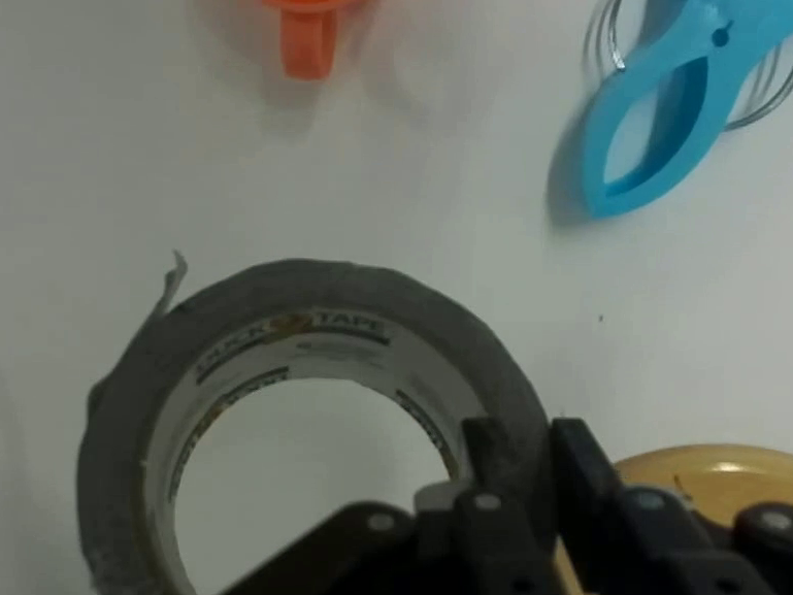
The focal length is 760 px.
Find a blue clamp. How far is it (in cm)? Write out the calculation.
Pixel: (723, 34)
Edge pixels: (651, 43), (729, 115)
Size in the image = sqrt((729 - 651)**2 + (115 - 43)**2) = 106 px
Actual size ~ 3.1 cm
Distance from the camera = focal length * actual size / size in the image = 760 * 3.1 / 106 = 22.2 cm
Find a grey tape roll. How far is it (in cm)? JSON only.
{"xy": [306, 318], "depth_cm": 16.9}
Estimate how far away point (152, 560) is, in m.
0.151
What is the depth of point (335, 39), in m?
0.240
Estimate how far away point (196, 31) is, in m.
0.243
